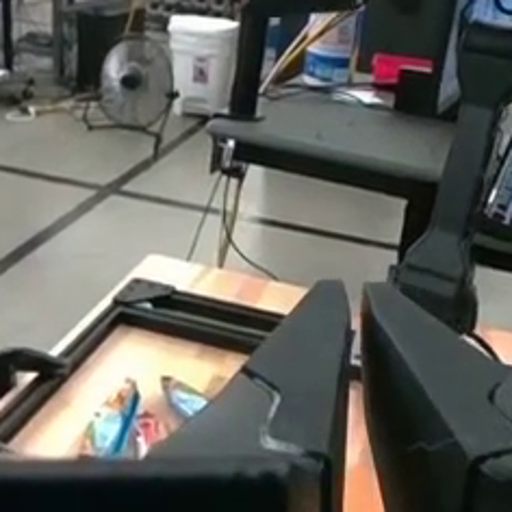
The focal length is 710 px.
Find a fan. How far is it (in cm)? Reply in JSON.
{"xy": [137, 94], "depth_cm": 399.2}
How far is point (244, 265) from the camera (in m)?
2.764
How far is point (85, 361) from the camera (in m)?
0.770
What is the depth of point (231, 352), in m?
0.815
